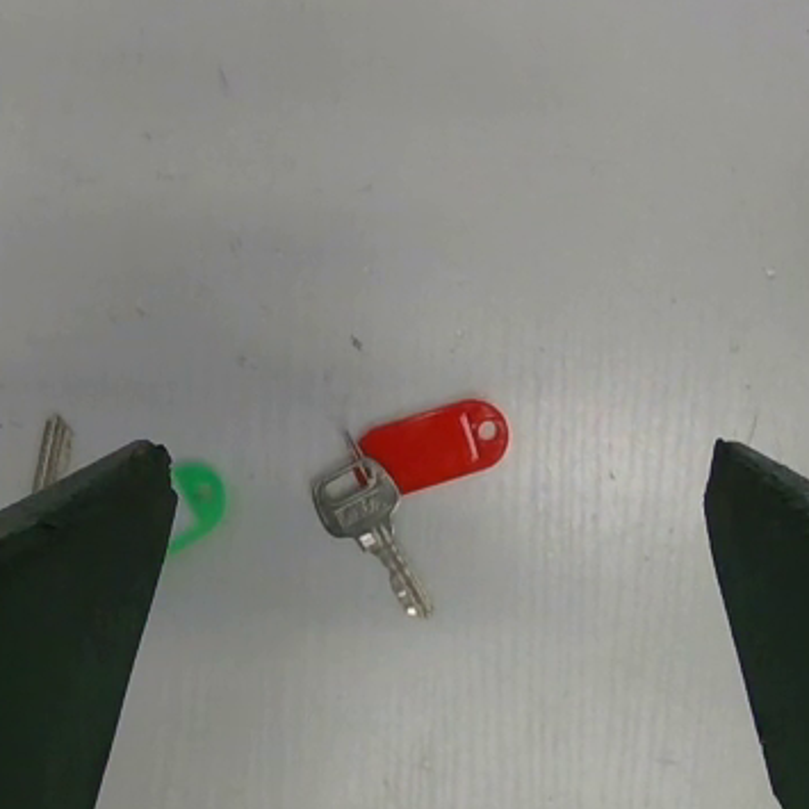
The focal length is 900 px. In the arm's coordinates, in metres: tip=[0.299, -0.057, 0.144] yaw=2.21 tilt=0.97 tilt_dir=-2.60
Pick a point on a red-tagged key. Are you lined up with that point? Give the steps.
Red-tagged key: at (436, 443)
Spot straight below the gripper: (392, 442)
Gap right in the image ≈ 0.013 m
Gap up in the image ≈ -0.001 m
Image right, in the arm's axes = (cos(yaw), sin(yaw)) = (cos(2.21), sin(2.21)) = (-0.597, 0.803)
Image up, in the arm's axes = (-sin(yaw), cos(yaw)) = (-0.803, -0.597)
Move = gap right × image right + gap up × image up = 0.013 × (-0.597, 0.803) + (-0.001) × (-0.803, -0.597) = (-0.007, 0.011) m
Goal = tip + move = (0.299, -0.057) + (-0.007, 0.011) = (0.292, -0.046) m
Length of the move = √((-0.007)² + 0.011²) = 0.013 m
Lined up (within 0.02 m)? 0.013 < 0.02, so yes
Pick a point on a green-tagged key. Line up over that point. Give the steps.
Green-tagged key: at (197, 500)
Spot straight below the gripper: (392, 442)
Gap right in the image ≈ -0.058 m
Gap up in the image ≈ -0.018 m
Image right, in the arm's axes = (cos(yaw), sin(yaw)) = (cos(2.21), sin(2.21)) = (-0.597, 0.803)
Image up, in the arm's axes = (-sin(yaw), cos(yaw)) = (-0.803, -0.597)
Move = gap right × image right + gap up × image up = -0.058 × (-0.597, 0.803) + (-0.018) × (-0.803, -0.597) = (0.049, -0.036) m
Goal = tip + move = (0.299, -0.057) + (0.049, -0.036) = (0.348, -0.093) m
Length of the move = √(0.049² + (-0.036)²) = 0.061 m
Lined up already (within 0.02 m)? 0.061 ≥ 0.02, so no
